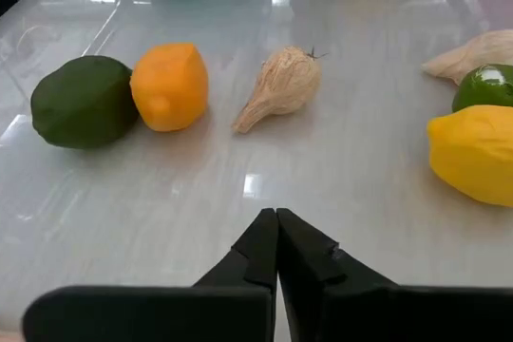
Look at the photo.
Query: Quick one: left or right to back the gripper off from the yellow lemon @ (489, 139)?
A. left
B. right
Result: A. left
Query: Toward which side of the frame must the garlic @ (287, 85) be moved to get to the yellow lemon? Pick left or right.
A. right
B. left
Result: A. right
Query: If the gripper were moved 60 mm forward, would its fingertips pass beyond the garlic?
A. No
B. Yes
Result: A. No
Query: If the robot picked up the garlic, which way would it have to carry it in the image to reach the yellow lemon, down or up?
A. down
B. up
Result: A. down
